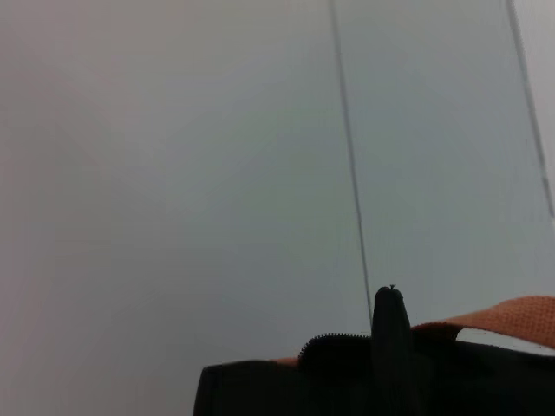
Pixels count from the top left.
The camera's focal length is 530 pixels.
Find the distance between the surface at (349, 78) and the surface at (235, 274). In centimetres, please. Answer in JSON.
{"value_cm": 25.9}
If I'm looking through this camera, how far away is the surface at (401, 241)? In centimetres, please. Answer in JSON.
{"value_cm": 58.6}
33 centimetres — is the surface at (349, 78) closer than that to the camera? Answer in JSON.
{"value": false}
